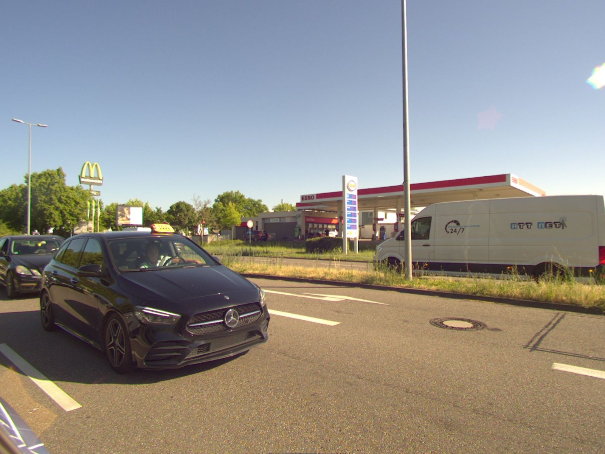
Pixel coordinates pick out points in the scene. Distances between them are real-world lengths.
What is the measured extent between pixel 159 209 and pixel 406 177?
66488 millimetres

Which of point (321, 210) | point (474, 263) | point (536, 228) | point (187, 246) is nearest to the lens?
point (187, 246)

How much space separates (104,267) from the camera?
17.2ft

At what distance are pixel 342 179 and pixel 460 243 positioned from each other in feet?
67.8

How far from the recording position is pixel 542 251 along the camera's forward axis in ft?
31.8

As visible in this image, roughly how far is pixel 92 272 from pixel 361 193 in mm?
36990

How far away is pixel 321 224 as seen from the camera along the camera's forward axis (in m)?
58.4

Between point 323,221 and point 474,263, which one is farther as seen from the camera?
point 323,221

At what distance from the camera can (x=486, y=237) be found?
35.0 feet

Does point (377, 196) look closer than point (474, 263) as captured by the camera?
No

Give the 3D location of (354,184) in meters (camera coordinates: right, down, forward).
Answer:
(4.46, -3.48, 32.05)

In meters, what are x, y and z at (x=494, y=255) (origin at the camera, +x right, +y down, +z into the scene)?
(5.31, 0.76, 10.43)

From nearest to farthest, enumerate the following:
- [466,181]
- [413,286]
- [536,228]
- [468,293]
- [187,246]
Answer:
[187,246], [468,293], [413,286], [536,228], [466,181]

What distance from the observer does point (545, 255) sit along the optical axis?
31.6 feet

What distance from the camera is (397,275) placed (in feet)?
32.7

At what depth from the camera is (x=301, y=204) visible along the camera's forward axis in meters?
45.8

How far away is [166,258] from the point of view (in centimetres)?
607

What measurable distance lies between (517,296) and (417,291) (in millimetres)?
2073

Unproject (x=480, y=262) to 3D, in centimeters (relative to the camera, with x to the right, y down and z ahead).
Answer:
(506, 99, 1069)

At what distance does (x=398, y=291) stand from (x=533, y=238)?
3984 mm

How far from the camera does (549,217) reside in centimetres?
970

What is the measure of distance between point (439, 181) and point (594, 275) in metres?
26.6

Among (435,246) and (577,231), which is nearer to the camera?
(577,231)
